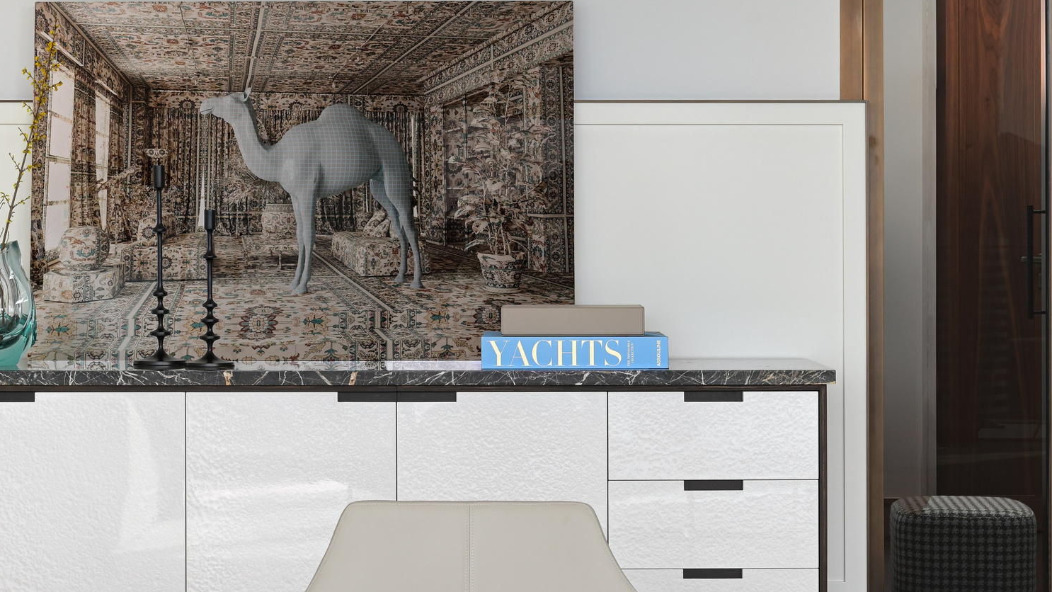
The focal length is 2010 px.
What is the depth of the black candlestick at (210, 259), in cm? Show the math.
Edges: (214, 209), (202, 370)
Physical size ≈ 37.5 cm
Apparent size = √((214 - 202)² + (370 - 209)²) = 161 px
Distance = focal length · physical size / apparent size = 2010 · 37.5 / 161 = 468.2 cm
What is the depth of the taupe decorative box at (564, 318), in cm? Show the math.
Edges: (501, 320), (643, 320)
Physical size ≈ 33.8 cm
Apparent size = 643 - 501 = 142 px
Distance = focal length · physical size / apparent size = 2010 · 33.8 / 142 = 478.4 cm
